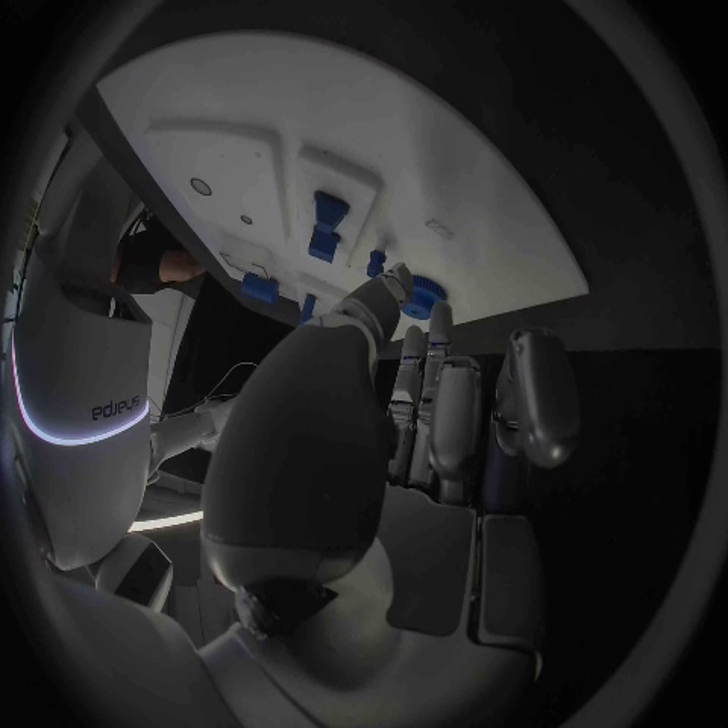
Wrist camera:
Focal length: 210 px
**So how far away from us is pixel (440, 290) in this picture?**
I'd say 18.1 cm.

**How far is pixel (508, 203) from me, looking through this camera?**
Around 8.2 cm.

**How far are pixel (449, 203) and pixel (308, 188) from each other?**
That's roughly 8.7 cm.

